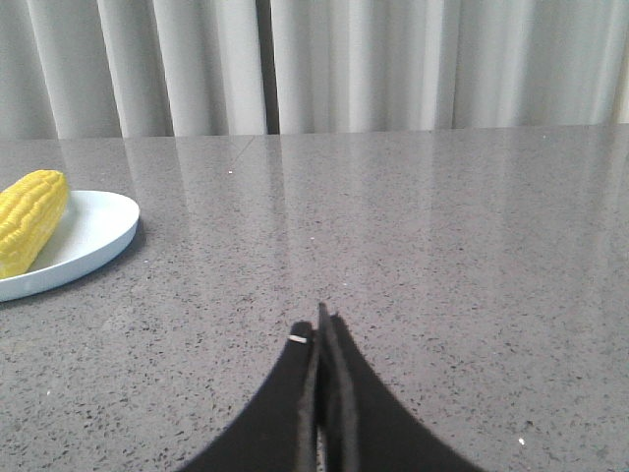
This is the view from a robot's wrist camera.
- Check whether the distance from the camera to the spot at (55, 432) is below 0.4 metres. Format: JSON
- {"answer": true}
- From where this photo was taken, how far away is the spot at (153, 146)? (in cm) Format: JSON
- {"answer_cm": 73.6}
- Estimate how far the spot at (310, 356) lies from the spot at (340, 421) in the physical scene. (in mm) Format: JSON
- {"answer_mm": 21}
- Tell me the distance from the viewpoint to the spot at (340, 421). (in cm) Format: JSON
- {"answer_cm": 7.3}
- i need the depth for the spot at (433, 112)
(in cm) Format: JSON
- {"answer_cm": 72.8}
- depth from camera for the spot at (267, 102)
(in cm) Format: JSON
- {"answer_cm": 78.9}
